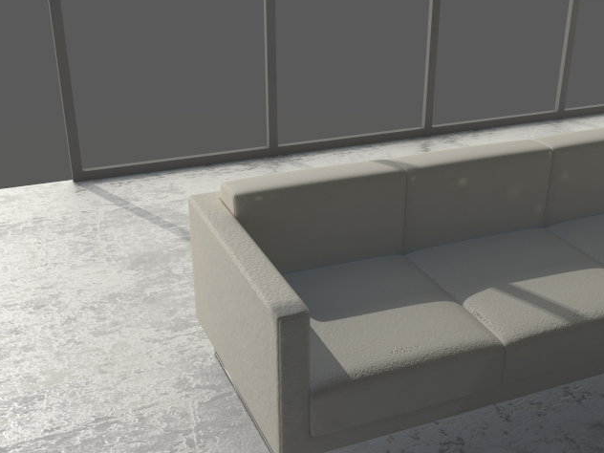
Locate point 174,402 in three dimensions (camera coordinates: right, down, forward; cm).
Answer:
(-40, 55, 265)

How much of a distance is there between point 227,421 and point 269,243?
1.82ft

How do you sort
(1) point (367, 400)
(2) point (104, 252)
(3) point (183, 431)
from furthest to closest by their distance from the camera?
(2) point (104, 252) → (3) point (183, 431) → (1) point (367, 400)

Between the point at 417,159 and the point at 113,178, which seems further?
the point at 113,178

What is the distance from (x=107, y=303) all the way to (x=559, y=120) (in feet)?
10.7

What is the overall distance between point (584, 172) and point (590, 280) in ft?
1.71

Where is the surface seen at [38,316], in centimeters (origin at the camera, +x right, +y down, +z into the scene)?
(-95, 33, 313)

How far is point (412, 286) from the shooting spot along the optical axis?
2.54 metres

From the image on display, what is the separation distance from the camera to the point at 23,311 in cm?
317

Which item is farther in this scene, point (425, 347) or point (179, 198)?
point (179, 198)

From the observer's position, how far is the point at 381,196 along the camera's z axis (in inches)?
105

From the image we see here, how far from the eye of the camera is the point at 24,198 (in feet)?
13.6

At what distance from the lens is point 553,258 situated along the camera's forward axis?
270 cm

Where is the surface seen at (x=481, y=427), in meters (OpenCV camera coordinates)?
(0.54, 0.61, 2.52)

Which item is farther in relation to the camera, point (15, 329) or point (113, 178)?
point (113, 178)

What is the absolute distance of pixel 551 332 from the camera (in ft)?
7.64

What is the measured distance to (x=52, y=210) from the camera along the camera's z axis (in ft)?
13.1

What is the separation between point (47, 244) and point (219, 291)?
1489 mm

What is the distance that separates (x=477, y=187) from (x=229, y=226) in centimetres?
87

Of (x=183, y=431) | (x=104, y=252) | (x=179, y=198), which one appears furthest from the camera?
(x=179, y=198)

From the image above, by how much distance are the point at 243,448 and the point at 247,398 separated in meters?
0.19

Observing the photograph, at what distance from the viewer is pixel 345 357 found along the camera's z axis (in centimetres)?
220

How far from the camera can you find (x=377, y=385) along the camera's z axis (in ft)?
7.04
